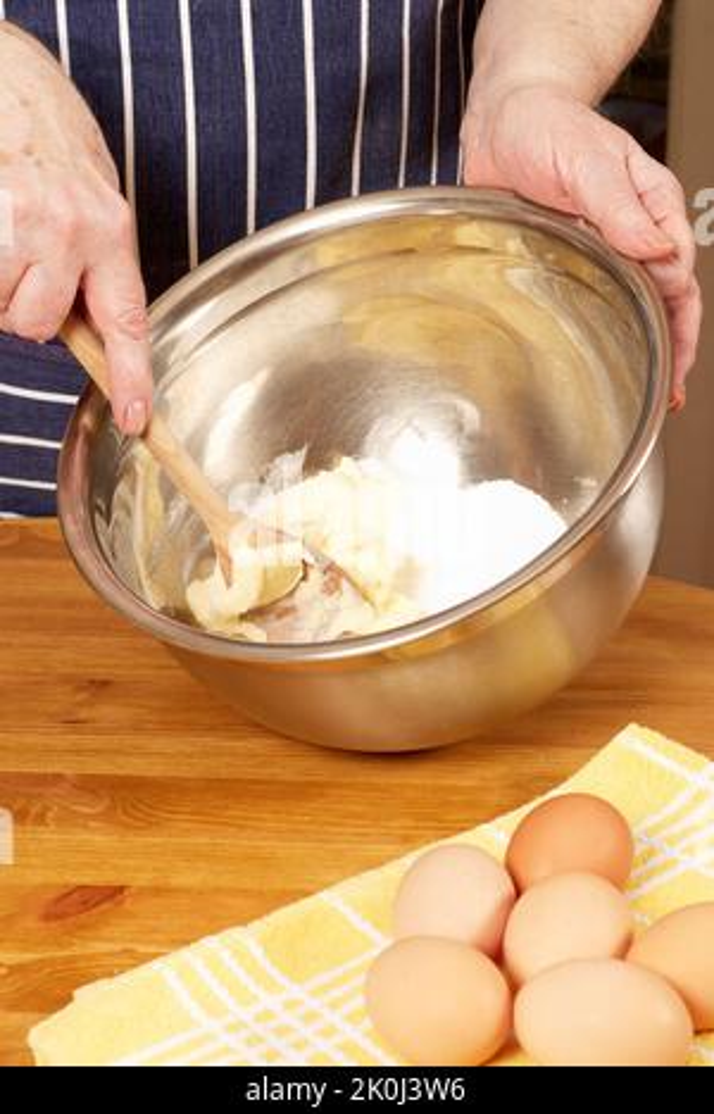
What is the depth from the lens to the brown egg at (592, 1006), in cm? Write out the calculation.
Opposite edges: (512, 1014), (690, 1015)
Real span parallel to the image plane ≈ 6.0 cm
Span in the image = √((690 - 512)² + (1015 - 1014)²) = 178 px
Focal length ≈ 2510 px
Depth = focal length × real span / span in the image = 2510 × 6.0 / 178 = 84.6 cm
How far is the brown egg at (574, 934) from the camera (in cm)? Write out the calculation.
Opposite edges: (501, 948), (629, 909)
Real span parallel to the image plane ≈ 4.8 cm
Span in the image = √((629 - 501)² + (948 - 909)²) = 134 px
Depth = focal length × real span / span in the image = 2510 × 4.8 / 134 = 89.9 cm
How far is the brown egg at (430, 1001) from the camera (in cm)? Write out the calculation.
Opposite edges: (365, 999), (512, 999)
Real span parallel to the image plane ≈ 5.1 cm
Span in the image = 512 - 365 = 147 px
Depth = focal length × real span / span in the image = 2510 × 5.1 / 147 = 87.1 cm
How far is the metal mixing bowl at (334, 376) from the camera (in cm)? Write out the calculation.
Opposite edges: (57, 472), (661, 468)
Real span parallel to the image plane ≈ 27.2 cm
Span in the image = √((661 - 57)² + (472 - 468)²) = 604 px
Depth = focal length × real span / span in the image = 2510 × 27.2 / 604 = 113.0 cm
